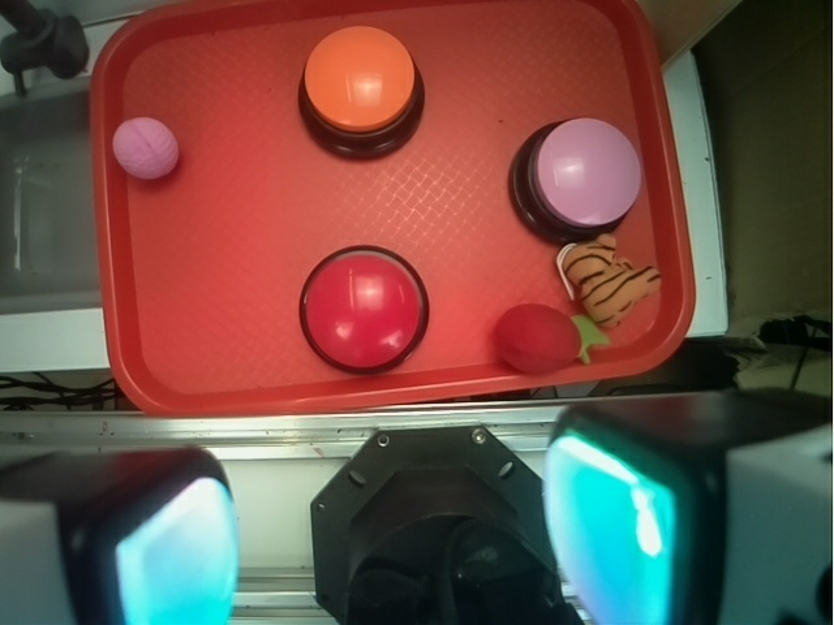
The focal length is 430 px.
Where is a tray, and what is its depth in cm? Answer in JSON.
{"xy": [210, 248], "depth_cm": 29.7}
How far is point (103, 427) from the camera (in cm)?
29.4
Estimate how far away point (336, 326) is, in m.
0.266
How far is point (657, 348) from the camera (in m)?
0.295
